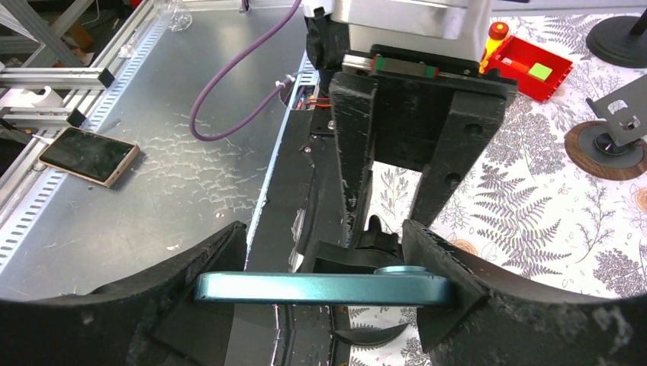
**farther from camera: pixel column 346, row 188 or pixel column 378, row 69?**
pixel column 346, row 188

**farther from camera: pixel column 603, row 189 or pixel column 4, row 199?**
pixel column 4, row 199

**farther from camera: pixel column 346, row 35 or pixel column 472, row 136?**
pixel column 346, row 35

